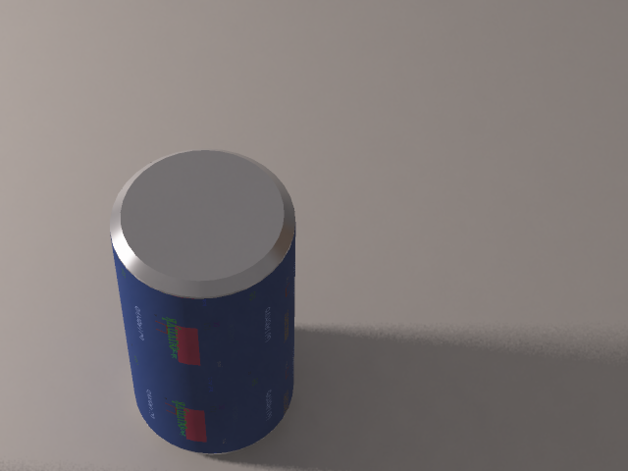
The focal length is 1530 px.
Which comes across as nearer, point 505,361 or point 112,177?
point 505,361

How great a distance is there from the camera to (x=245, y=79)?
2.439 ft

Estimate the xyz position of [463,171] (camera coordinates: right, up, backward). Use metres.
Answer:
(0.070, 0.030, -0.712)

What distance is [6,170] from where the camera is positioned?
2.323 feet

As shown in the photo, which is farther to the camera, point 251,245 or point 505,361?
point 505,361

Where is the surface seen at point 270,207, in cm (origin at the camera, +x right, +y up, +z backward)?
(-1.6, 1.0, -54.5)

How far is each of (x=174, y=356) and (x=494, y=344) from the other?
0.524ft

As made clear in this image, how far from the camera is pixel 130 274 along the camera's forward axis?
534mm

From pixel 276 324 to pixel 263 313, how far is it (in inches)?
0.63

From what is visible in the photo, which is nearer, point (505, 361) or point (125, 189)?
point (125, 189)

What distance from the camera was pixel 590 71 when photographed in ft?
2.463

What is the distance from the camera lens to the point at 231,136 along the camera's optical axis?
0.722 metres

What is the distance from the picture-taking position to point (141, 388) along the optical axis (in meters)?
0.603

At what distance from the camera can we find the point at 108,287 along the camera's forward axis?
67.0 cm

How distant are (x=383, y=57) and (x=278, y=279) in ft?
0.786

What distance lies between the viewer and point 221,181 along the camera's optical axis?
1.809 ft

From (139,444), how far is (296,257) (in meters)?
0.113
